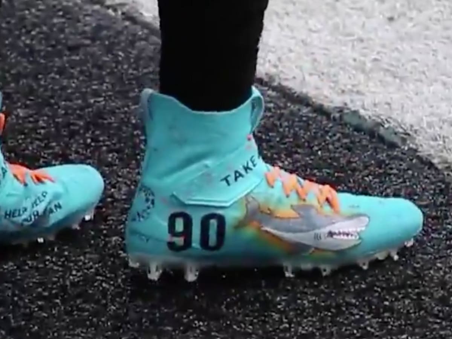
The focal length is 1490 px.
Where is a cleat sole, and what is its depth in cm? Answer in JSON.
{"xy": [286, 266], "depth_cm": 164.3}
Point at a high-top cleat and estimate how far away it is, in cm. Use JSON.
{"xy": [245, 201], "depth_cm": 160.1}
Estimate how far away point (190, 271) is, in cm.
162.7
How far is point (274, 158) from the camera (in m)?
1.878
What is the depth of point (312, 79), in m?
2.098
